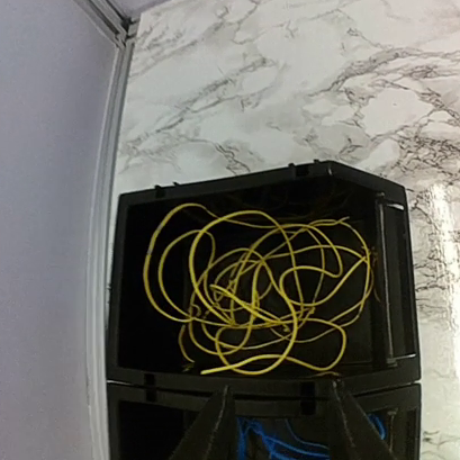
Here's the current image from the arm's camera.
To reach the black three-compartment tray at (x=144, y=358), the hand has to go left.
For the fingertips to be even with the black three-compartment tray at (x=144, y=358), the arm must advance 9.6 cm.
